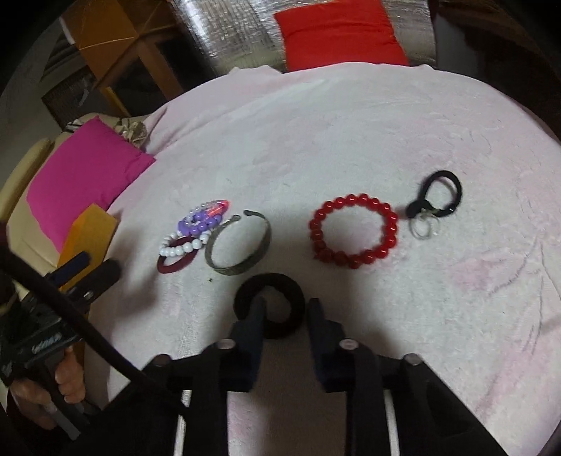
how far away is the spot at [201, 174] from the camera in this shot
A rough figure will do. around 27 cm
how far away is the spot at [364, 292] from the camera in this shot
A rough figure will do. around 12 cm
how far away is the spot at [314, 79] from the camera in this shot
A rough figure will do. around 38 cm
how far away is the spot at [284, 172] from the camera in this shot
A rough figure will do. around 21 cm
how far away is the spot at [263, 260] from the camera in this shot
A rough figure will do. around 16 cm
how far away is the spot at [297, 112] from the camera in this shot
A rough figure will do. around 28 cm
